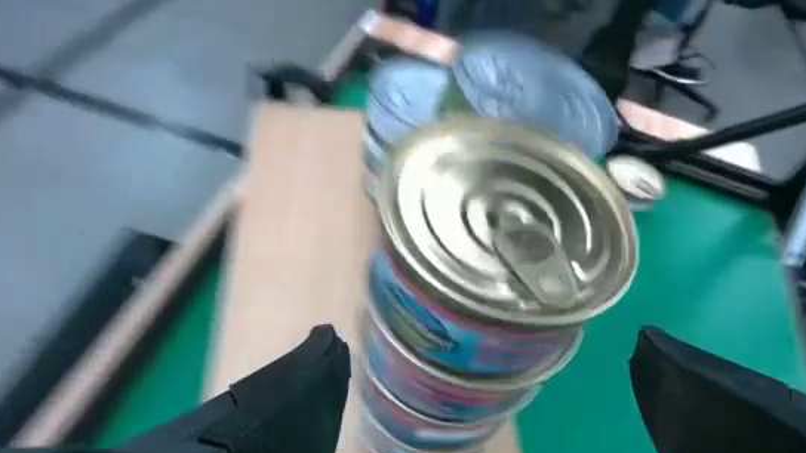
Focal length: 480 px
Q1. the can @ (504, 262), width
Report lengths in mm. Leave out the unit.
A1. 84

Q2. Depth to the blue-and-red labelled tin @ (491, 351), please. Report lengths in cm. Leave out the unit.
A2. 15.8

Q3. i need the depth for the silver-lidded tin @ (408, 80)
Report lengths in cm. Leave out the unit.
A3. 36.8

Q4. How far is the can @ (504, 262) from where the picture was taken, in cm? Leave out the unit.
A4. 15.0

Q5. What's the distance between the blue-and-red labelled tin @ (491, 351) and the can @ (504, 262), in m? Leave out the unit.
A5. 0.030

